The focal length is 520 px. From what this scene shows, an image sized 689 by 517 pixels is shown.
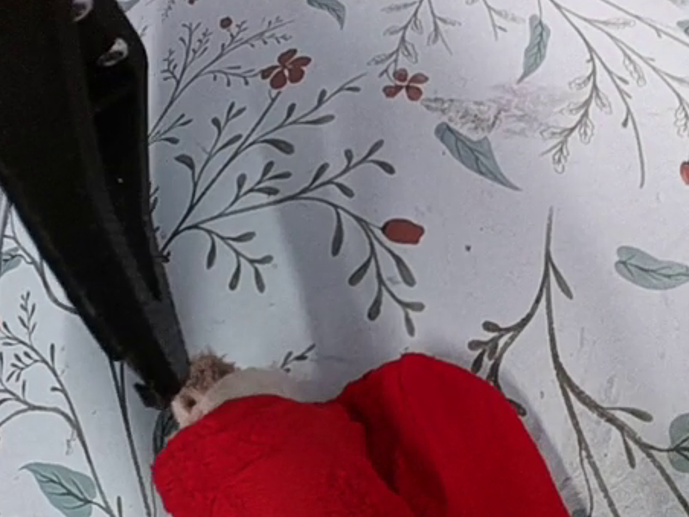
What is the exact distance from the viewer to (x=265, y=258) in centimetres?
14.5

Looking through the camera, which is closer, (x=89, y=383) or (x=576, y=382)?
(x=576, y=382)

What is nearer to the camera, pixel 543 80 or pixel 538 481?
pixel 538 481

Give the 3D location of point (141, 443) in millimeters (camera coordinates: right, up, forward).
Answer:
(-56, -51, 129)

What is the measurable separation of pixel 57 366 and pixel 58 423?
0.02 m

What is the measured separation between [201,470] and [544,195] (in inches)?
4.23

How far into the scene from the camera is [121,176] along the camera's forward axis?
0.09 metres

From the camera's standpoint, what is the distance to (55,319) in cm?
15.7

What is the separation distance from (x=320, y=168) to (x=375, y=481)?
9.6 cm

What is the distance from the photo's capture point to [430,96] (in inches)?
6.19

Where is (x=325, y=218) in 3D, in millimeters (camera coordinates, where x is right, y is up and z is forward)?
(-5, 11, 146)

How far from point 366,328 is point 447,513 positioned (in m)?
0.05

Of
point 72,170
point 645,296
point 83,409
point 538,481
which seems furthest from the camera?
point 83,409

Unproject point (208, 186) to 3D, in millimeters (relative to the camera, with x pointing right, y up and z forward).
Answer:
(-44, 24, 163)

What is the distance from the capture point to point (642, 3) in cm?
15.6

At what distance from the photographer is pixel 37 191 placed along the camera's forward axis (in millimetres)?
59

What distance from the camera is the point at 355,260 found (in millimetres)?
138

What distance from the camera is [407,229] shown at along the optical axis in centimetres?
13.8

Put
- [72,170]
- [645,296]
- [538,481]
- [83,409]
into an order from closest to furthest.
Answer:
1. [72,170]
2. [538,481]
3. [645,296]
4. [83,409]

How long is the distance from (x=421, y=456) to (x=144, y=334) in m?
0.06

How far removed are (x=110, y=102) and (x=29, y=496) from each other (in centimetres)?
12.2

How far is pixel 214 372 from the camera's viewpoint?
106 mm

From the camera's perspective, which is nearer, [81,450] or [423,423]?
[423,423]
